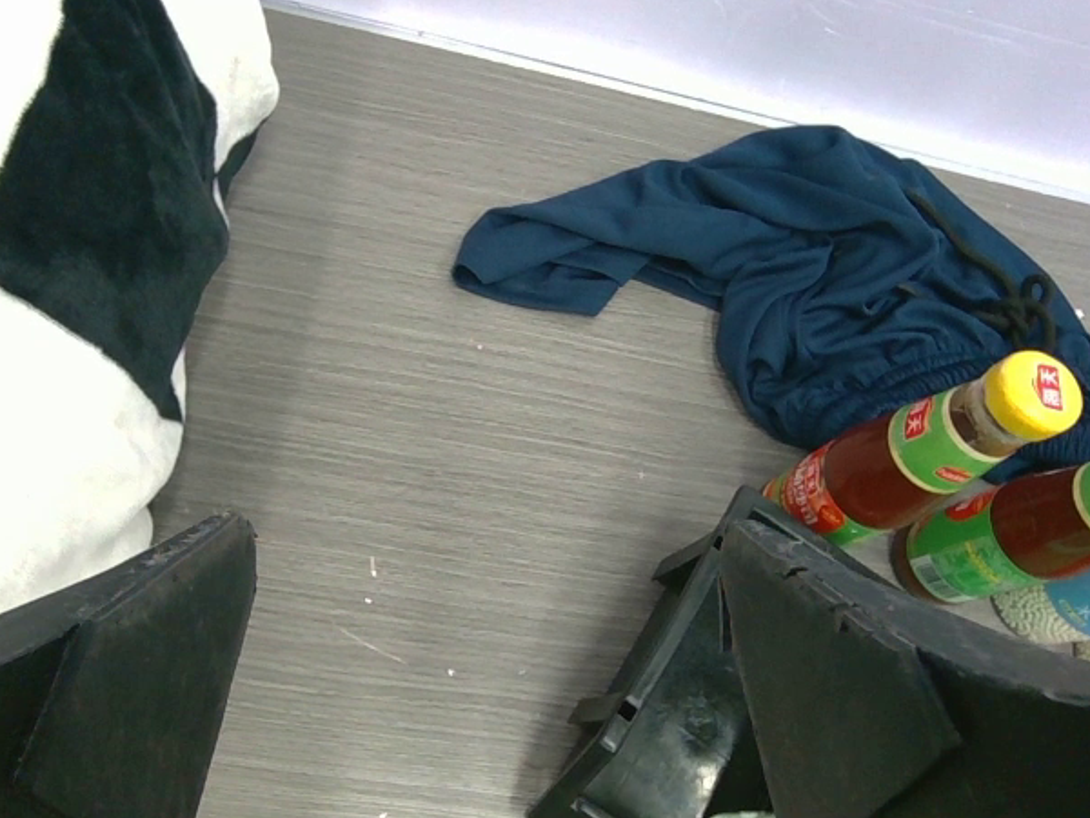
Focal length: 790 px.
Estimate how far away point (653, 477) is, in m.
0.46
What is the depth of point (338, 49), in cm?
53.1
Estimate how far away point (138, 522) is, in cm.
31.6
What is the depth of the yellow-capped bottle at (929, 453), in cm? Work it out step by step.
Physical size ≈ 4.2 cm
Endpoints: (903, 407), (953, 493)
Size in pixels = sqrt((953 - 903)^2 + (493 - 407)^2) = 99 px
Depth = focal length * physical size / size in pixels = 790 * 4.2 / 99 = 33.5 cm
